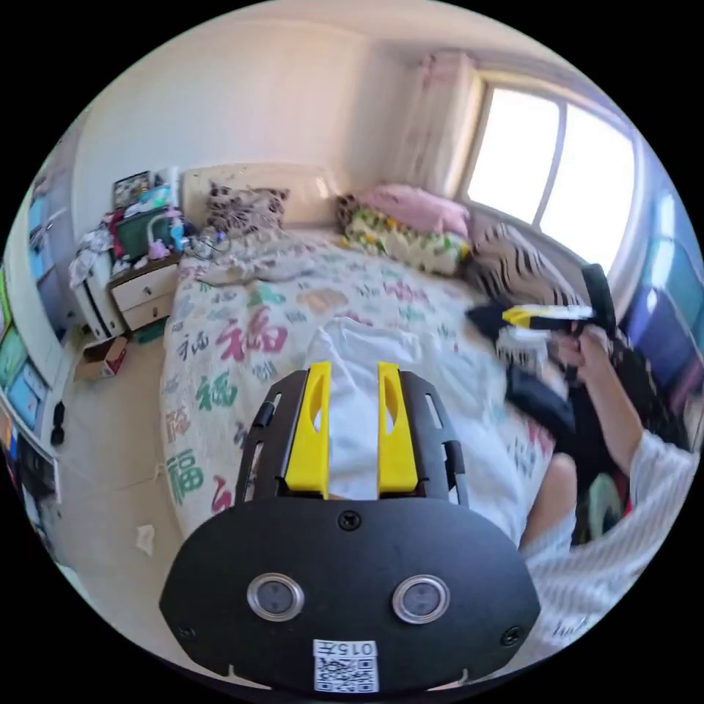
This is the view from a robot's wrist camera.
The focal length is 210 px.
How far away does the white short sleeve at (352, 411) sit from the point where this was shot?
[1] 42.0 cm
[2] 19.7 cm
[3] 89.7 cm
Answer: 1
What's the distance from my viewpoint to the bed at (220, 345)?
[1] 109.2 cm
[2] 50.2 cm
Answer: 2
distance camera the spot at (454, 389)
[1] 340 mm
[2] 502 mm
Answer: 2
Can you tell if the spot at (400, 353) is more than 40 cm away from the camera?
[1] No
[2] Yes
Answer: 2
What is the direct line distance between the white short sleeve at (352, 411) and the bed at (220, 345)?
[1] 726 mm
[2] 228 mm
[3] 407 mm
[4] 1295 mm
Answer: 3
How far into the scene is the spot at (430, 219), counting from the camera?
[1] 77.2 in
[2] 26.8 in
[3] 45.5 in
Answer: 3
